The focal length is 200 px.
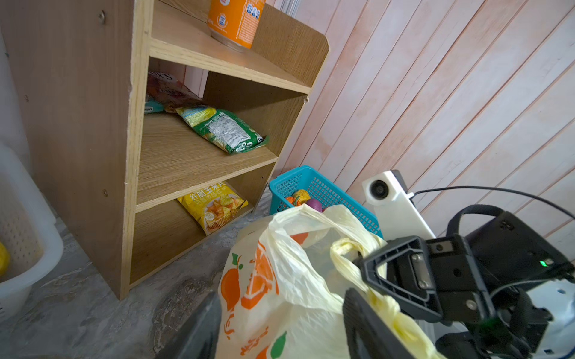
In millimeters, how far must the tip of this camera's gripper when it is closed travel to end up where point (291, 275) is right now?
50

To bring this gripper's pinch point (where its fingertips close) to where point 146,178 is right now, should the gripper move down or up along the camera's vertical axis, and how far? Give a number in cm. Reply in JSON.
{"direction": "up", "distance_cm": 5.9}

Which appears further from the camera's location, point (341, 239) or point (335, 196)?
point (335, 196)

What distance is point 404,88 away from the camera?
55.6 cm

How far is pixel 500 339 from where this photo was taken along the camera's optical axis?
0.725ft

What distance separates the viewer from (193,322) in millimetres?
74

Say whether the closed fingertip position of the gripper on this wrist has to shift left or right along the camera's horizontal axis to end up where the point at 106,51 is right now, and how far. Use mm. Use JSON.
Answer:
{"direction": "left", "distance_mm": 126}

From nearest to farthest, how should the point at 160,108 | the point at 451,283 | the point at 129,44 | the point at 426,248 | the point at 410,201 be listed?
the point at 129,44 < the point at 451,283 < the point at 426,248 < the point at 410,201 < the point at 160,108

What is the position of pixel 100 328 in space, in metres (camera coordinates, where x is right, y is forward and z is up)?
(-0.234, 0.259, -0.173)

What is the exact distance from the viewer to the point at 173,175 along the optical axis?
27.0 centimetres

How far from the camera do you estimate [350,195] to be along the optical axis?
69.8cm

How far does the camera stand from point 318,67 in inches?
14.62

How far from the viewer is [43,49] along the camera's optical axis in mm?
198

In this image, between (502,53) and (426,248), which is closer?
(426,248)

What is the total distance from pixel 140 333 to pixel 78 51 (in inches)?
12.27

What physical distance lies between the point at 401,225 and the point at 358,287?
101 millimetres

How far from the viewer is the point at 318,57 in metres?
0.37

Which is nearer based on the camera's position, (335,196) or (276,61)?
(276,61)

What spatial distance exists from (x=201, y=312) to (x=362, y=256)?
137 millimetres

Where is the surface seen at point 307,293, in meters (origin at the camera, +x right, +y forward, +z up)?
(0.018, 0.137, -0.069)

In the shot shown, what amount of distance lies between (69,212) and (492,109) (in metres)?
0.87

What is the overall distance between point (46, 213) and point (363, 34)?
2.441 feet

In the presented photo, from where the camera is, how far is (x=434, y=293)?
0.17 m

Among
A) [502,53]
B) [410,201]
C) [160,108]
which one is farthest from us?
[502,53]

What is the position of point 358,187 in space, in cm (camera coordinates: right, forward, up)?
(25.9, 68.0, -0.7)

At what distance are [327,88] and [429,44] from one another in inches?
10.68

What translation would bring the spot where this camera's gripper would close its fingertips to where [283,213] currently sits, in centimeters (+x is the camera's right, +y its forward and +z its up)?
(0.2, 7.5, 2.9)
